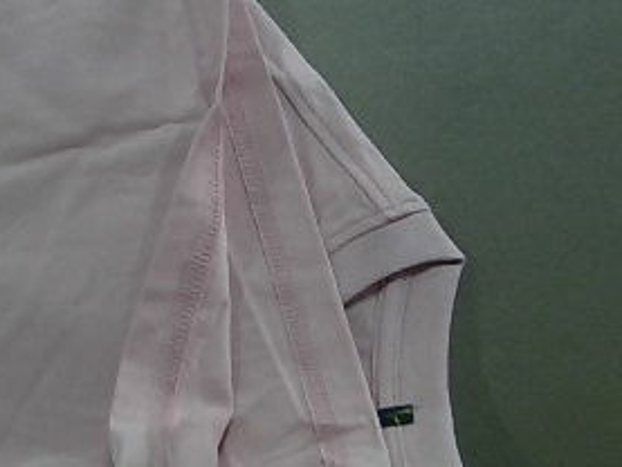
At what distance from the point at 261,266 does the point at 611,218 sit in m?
0.119

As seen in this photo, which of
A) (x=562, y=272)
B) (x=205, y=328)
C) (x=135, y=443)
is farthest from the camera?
(x=562, y=272)

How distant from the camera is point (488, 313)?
1.164 feet

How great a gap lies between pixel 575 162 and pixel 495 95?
0.118 feet

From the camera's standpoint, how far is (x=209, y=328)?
33.4cm

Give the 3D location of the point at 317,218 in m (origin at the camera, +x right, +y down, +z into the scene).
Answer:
(0.002, -0.005, 0.355)

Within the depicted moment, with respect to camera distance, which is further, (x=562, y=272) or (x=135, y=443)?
(x=562, y=272)

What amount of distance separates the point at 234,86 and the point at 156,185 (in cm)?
4.5

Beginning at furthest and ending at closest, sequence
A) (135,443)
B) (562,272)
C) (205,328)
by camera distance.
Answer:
(562,272), (205,328), (135,443)

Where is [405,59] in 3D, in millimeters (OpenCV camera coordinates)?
(33, -62, 375)

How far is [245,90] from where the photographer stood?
1.201 ft

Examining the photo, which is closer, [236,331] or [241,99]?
[236,331]

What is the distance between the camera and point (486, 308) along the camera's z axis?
355 mm

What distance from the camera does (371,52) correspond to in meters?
0.374

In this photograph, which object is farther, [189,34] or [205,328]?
[189,34]

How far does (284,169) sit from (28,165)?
90 mm

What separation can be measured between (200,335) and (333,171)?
0.244 ft

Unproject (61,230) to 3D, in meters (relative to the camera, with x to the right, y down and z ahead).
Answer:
(-0.086, -0.001, 0.353)

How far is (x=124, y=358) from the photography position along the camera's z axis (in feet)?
1.084

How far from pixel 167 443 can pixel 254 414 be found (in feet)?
0.101

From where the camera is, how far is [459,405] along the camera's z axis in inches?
13.67

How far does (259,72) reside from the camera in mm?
368

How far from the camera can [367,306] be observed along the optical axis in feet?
1.152
